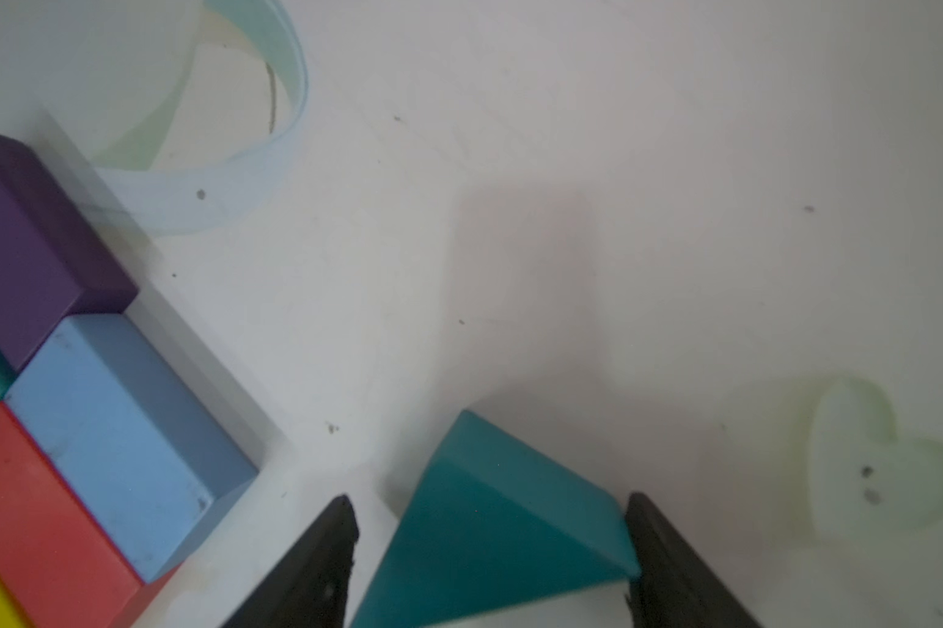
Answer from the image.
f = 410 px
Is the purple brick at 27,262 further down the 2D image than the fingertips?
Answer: No
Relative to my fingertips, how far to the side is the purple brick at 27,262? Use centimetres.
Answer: Left 12.1 cm
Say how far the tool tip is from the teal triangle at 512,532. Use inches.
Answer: 0.8 in
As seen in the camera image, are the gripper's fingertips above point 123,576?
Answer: Yes
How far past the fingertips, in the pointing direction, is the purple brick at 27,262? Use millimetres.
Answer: 34 mm
